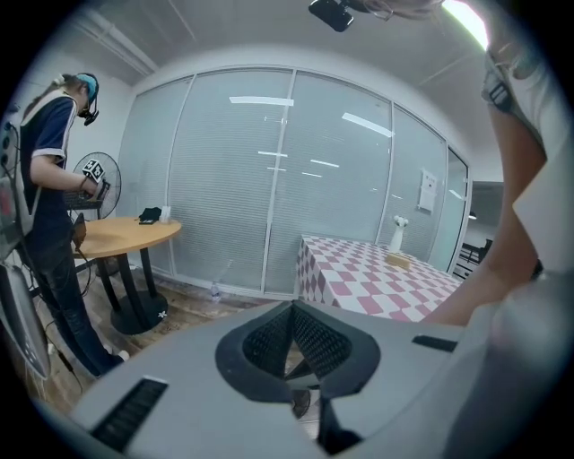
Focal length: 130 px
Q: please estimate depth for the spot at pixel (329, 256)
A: 28.5 in.
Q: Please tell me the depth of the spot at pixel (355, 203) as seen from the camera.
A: 46.0 in.
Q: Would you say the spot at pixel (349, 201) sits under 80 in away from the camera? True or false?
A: True.
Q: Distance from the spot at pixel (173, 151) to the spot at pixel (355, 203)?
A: 72.5 in.
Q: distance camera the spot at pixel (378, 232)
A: 48.4 in.
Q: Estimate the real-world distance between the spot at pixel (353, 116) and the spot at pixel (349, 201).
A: 33.1 in.
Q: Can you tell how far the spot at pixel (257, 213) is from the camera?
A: 45.4 in.
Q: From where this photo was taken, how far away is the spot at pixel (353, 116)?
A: 38.5 in.
